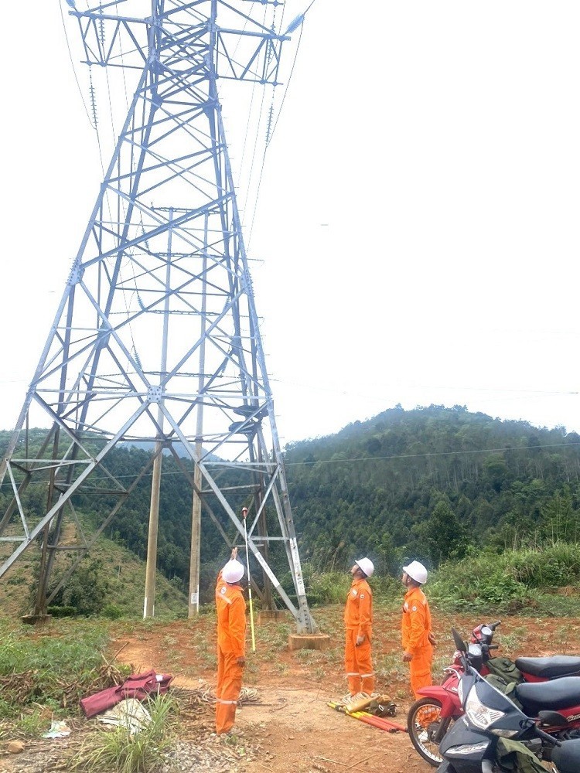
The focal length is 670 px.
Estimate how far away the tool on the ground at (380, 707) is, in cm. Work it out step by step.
Edge pixels: (367, 708), (397, 708)
True size: about 33.6 cm
Size in the image = 397 - 367 = 30 px
Depth = focal length * true size / size in the image = 670 * 33.6 / 30 = 750.4 cm
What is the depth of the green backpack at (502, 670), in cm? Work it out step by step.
Edge pixels: (487, 660), (523, 681)
True size: about 33.2 cm
Size in the image = sqrt((523 - 487)^2 + (681 - 660)^2) = 42 px
Depth = focal length * true size / size in the image = 670 * 33.2 / 42 = 529.6 cm
